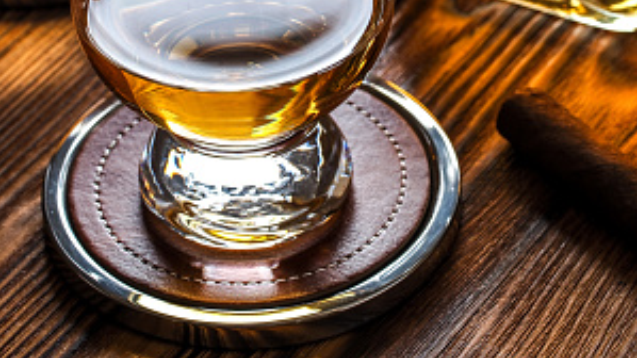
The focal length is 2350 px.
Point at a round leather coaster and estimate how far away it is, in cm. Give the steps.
Position in the image: (250, 273)
Edge pixels: (75, 231), (429, 205)
Size in pixels = sqrt((429 - 75)^2 + (231 - 205)^2) = 355 px
Actual size: about 7.3 cm
Depth = focal length * actual size / size in pixels = 2350 * 7.3 / 355 = 48.3 cm
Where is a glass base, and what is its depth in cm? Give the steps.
Position in the image: (248, 188)
Edge pixels: (143, 194), (350, 180)
Size in pixels = sqrt((350 - 143)^2 + (194 - 180)^2) = 207 px
Actual size: about 4.3 cm
Depth = focal length * actual size / size in pixels = 2350 * 4.3 / 207 = 48.8 cm
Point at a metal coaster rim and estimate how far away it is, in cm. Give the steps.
Position in the image: (265, 318)
Edge pixels: (77, 280), (452, 233)
Size in pixels = sqrt((452 - 77)^2 + (280 - 233)^2) = 378 px
Actual size: about 7.6 cm
Depth = focal length * actual size / size in pixels = 2350 * 7.6 / 378 = 47.2 cm
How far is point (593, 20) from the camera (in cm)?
54.3
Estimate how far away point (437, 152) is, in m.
0.51
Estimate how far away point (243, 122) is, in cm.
46.1
